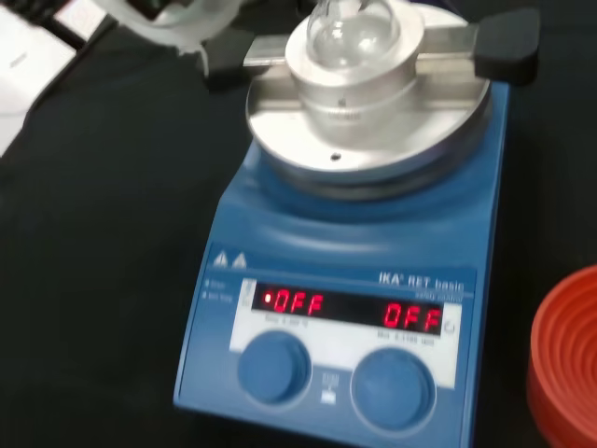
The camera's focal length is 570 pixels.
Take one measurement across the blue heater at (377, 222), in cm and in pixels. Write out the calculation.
Physical span ≈ 16.1 cm
Edge pixels: (223, 195), (492, 243)
Span in pixels = √((492 − 223)² + (243 − 195)²) = 273 px
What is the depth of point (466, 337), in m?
0.274
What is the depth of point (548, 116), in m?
0.401
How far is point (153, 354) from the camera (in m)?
0.366
